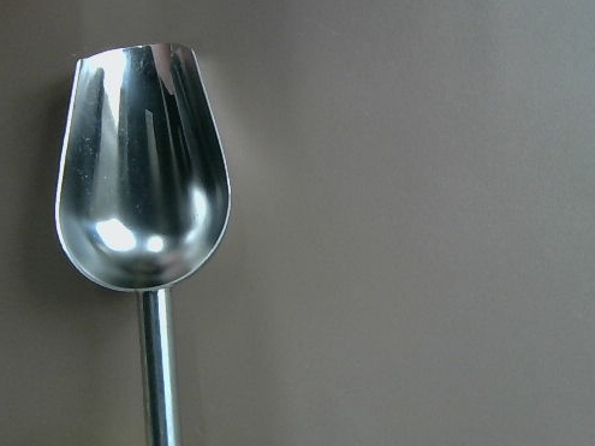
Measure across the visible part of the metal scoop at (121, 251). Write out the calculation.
Actual size ~ 7.7 cm
Opposite edges: (62, 244), (203, 262)
Apparent size = sqrt((203 - 62)**2 + (262 - 244)**2) = 142 px
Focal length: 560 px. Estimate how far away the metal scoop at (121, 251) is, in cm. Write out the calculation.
Distance from the camera = focal length * actual size / apparent size = 560 * 7.7 / 142 = 30.4 cm
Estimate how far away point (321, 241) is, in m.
0.337
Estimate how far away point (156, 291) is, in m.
0.302
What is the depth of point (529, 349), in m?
0.335
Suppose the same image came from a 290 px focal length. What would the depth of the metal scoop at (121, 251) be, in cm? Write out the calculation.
Distance from the camera = focal length * actual size / apparent size = 290 * 7.7 / 142 = 15.7 cm
